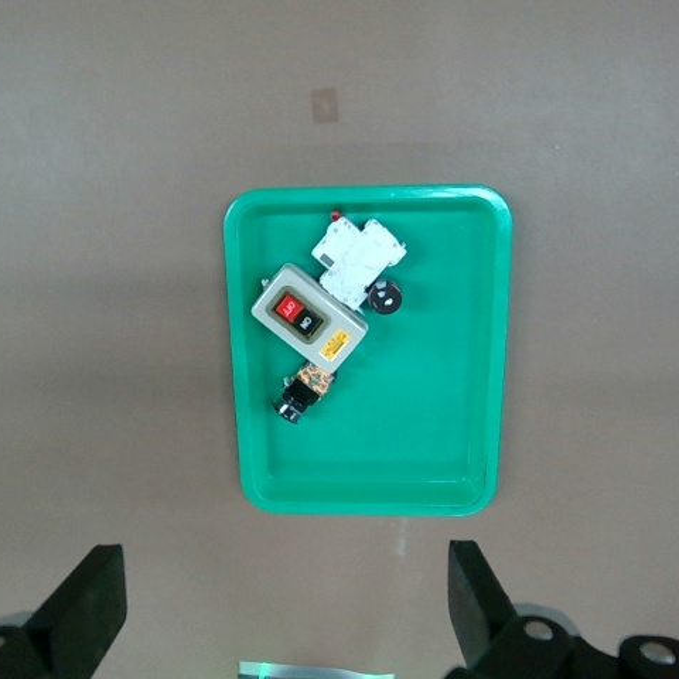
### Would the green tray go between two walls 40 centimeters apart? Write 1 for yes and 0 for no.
1

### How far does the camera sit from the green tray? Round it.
roughly 55 centimeters

